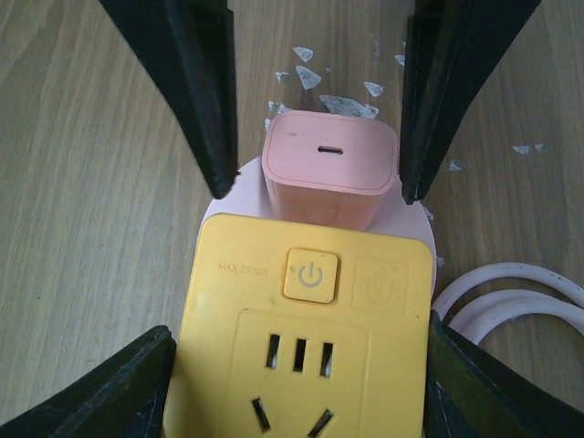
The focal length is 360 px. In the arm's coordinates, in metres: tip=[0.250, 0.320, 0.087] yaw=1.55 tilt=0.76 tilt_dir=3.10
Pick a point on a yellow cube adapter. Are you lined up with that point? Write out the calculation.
Yellow cube adapter: pixel (303, 339)
Where the gripper would land if lowered straight down: (295, 343)
Gap right in the picture ≈ 0.002 m
Gap up in the picture ≈ 0.001 m
Picture right, in the arm's axes = (cos(yaw), sin(yaw)) = (cos(1.55), sin(1.55)) = (0.021, 1.000)
Picture up, in the arm's axes = (-sin(yaw), cos(yaw)) = (-1.000, 0.021)
Move = gap right · picture right + gap up · picture up = 0.002 · (0.021, 1.000) + 0.001 · (-1.000, 0.021) = (-0.001, 0.002) m
Target = tip + move = (0.250, 0.320) + (-0.001, 0.002) = (0.249, 0.322) m
Length of the move = √((-0.001)² + 0.002²) = 0.002 m
Lined up (within 0.02 m)? 0.002 < 0.02, so yes
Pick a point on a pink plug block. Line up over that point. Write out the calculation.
Pink plug block: pixel (329, 164)
Where the gripper would land if lowered straight down: (295, 343)
Gap right in the picture ≈ 0.012 m
Gap up in the picture ≈ 0.053 m
Picture right, in the arm's axes = (cos(yaw), sin(yaw)) = (cos(1.55), sin(1.55)) = (0.021, 1.000)
Picture up, in the arm's axes = (-sin(yaw), cos(yaw)) = (-1.000, 0.021)
Move = gap right · picture right + gap up · picture up = 0.012 · (0.021, 1.000) + 0.053 · (-1.000, 0.021) = (-0.053, 0.013) m
Target = tip + move = (0.250, 0.320) + (-0.053, 0.013) = (0.197, 0.333) m
Length of the move = √((-0.053)² + 0.013²) = 0.055 m
Lined up before the move (within 0.02 m)? 0.055 ≥ 0.02, so no
